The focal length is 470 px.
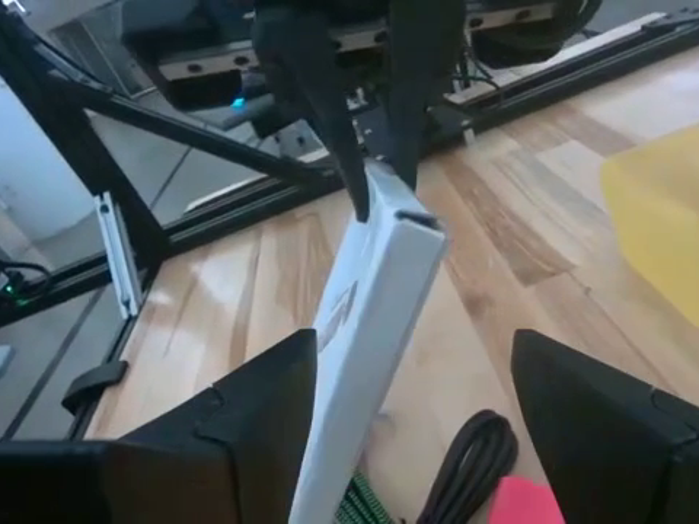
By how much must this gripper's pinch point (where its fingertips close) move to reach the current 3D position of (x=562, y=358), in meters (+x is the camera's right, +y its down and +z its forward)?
(0.024, -0.002, -0.023)

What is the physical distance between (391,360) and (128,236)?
0.549 m

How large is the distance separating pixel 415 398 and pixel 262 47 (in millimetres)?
213

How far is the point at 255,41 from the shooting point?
178mm

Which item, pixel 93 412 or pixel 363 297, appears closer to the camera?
pixel 363 297

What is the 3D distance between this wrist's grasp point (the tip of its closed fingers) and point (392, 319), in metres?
0.018

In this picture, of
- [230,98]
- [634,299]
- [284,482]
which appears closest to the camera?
[284,482]

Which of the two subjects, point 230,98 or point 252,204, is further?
point 252,204

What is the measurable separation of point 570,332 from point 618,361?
0.112ft

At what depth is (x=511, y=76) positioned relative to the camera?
64.3cm

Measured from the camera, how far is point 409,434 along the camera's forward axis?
27.1 centimetres

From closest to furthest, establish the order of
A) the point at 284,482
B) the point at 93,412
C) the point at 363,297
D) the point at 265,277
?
1. the point at 284,482
2. the point at 363,297
3. the point at 93,412
4. the point at 265,277

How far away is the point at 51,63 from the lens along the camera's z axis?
1.660ft

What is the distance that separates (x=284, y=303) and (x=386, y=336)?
0.316 m

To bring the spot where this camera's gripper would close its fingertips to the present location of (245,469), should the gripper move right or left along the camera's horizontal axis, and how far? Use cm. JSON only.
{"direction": "left", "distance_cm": 3.0}

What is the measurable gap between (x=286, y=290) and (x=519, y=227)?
218 mm

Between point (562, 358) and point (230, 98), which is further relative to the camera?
point (230, 98)

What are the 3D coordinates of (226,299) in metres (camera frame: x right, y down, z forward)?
(-0.123, 0.037, 0.480)

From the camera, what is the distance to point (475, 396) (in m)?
0.275

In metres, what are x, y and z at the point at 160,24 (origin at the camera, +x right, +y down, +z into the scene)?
(-0.070, -0.089, 0.180)

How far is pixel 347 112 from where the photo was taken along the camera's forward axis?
0.180m

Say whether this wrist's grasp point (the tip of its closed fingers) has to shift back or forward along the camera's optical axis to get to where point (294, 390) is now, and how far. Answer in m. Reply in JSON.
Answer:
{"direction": "back", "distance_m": 0.023}

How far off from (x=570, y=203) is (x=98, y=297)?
1.839 feet

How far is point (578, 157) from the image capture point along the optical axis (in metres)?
0.440

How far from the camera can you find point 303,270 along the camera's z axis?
0.468 metres

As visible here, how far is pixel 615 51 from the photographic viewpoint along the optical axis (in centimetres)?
57.8

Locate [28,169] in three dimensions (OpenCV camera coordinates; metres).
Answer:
(-2.300, -0.663, 3.480)
